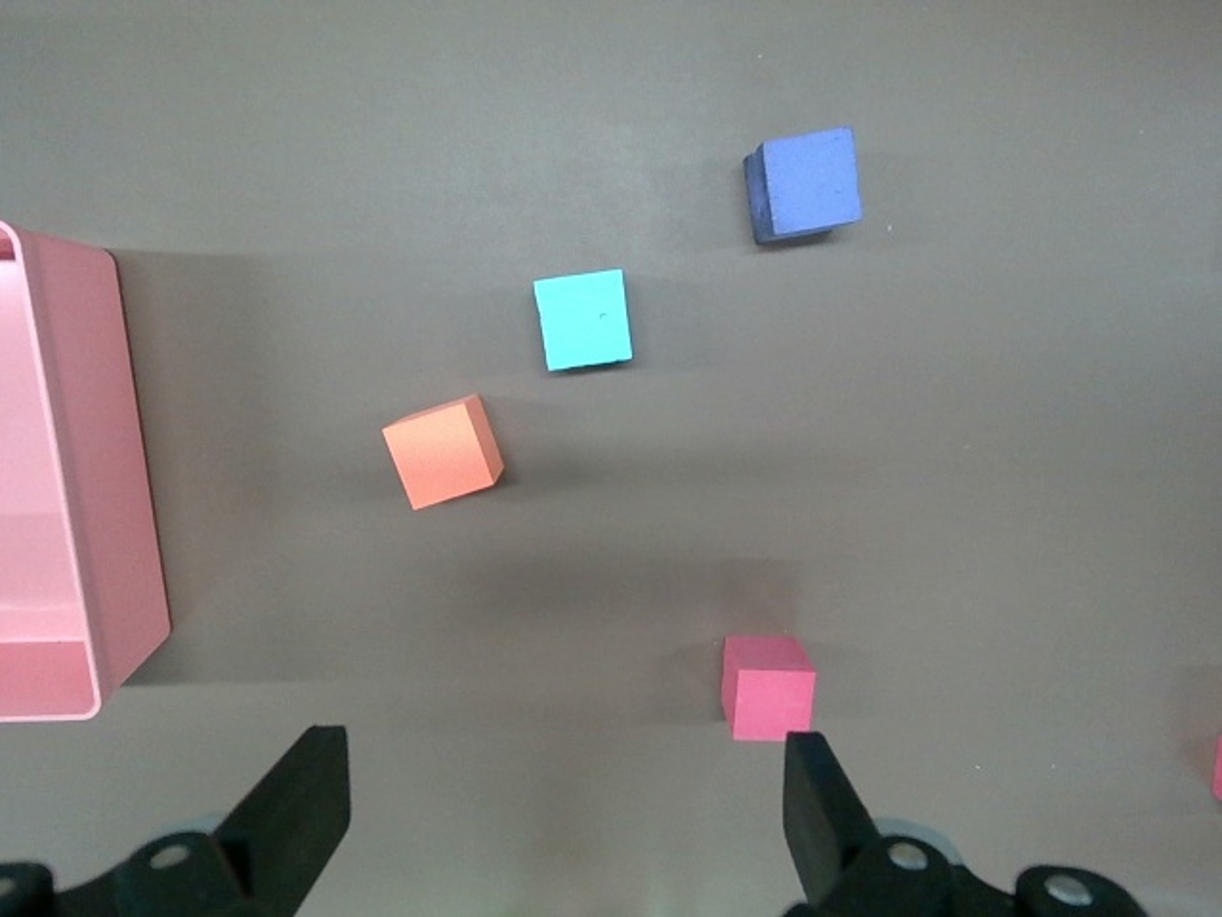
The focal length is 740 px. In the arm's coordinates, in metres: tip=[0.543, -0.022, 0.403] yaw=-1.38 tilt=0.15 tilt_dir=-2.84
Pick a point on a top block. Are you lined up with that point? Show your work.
Top block: pixel (799, 176)
Spot straight below the gripper: (593, 419)
Offset right in the picture ≈ 0.138 m
Offset up in the picture ≈ 0.165 m
Picture right, in the arm's axes = (cos(yaw), sin(yaw)) = (cos(-1.38), sin(-1.38)) = (0.190, -0.982)
Picture up, in the arm's axes = (-sin(yaw), cos(yaw)) = (0.982, 0.190)
Move = offset right × picture right + offset up × picture up = 0.138 × (0.190, -0.982) + 0.165 × (0.982, 0.190) = (0.188, -0.104) m
New position = tip + move = (0.543, -0.022) + (0.188, -0.104) = (0.731, -0.126) m
Distance to move = √(0.188² + (-0.104)²) = 0.215 m
Lined up (within 0.02 m)? 0.215 ≥ 0.02, so no
